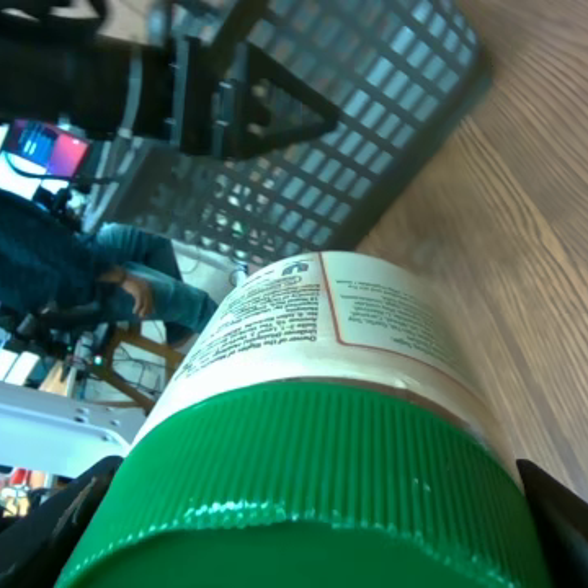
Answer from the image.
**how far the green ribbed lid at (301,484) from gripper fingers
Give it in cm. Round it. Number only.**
4

